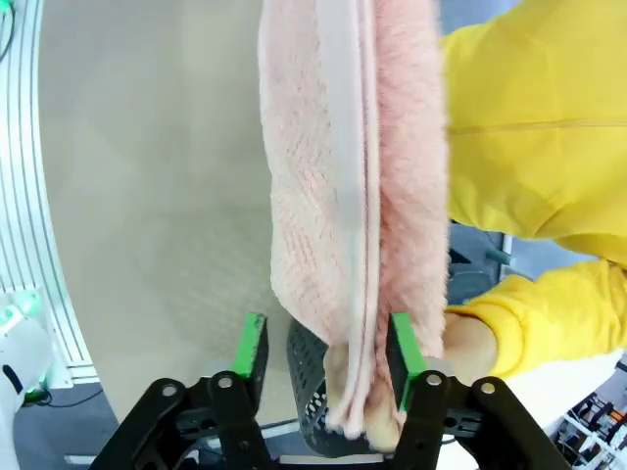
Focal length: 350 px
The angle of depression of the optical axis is 69 degrees.
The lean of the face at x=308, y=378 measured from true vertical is 6 degrees.
